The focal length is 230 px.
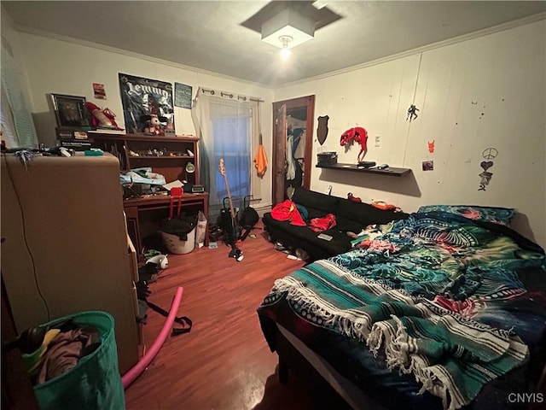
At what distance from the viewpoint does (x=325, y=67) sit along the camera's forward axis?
304 cm

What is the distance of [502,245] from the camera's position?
1.74m

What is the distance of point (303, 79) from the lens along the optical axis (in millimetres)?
3578

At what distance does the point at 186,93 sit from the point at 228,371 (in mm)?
3290

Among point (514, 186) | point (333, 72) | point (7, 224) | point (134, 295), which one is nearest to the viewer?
point (7, 224)

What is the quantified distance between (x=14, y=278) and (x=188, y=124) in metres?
2.75

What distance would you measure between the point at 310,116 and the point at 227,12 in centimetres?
204

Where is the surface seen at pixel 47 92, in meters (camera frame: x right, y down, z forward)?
(-2.39, -1.19, 2.42)

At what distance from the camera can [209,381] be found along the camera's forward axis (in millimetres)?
1388

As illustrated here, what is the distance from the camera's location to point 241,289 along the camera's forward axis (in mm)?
2270

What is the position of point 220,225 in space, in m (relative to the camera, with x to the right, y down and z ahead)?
(-0.82, 0.31, 3.55)

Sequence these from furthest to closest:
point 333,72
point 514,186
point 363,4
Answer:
point 333,72, point 514,186, point 363,4

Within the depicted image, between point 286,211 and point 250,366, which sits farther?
point 286,211

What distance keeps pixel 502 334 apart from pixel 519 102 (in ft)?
6.63

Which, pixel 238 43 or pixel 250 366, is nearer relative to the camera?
pixel 250 366

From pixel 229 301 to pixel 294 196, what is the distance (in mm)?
2069

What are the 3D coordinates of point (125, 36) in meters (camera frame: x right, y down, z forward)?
(-1.48, -1.69, 2.29)

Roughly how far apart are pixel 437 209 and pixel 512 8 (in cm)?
162

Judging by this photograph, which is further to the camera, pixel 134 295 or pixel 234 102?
pixel 234 102

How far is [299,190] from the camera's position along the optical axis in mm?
3684

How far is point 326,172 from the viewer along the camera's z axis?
353 centimetres

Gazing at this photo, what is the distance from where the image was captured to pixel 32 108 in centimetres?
237

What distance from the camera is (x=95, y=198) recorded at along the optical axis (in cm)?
116
